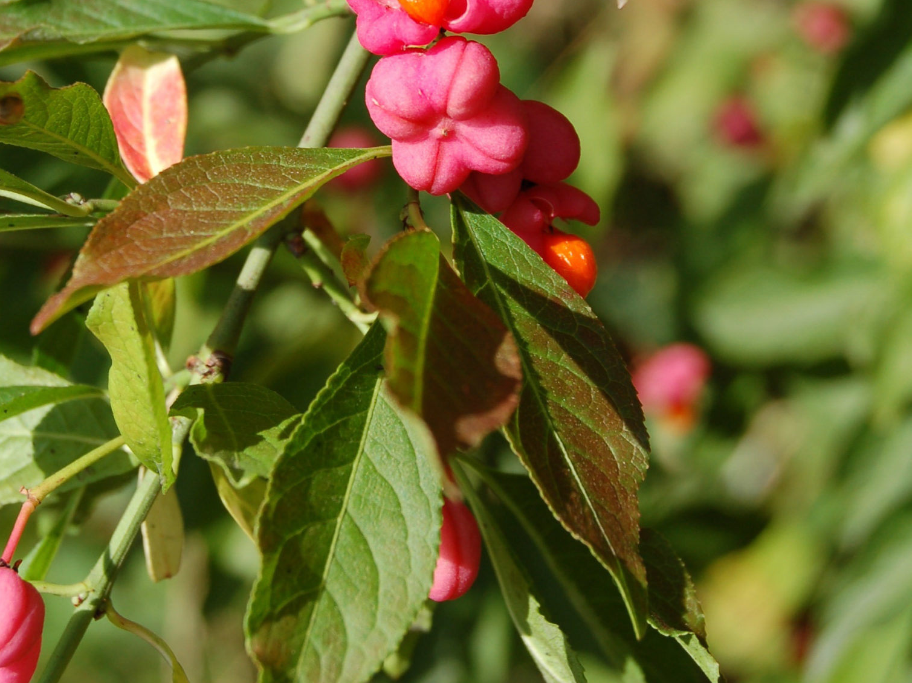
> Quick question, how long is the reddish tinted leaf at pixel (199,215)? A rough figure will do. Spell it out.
four centimetres
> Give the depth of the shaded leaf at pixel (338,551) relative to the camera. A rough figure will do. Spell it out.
fifteen centimetres
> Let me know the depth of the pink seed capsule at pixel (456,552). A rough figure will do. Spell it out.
seventeen centimetres
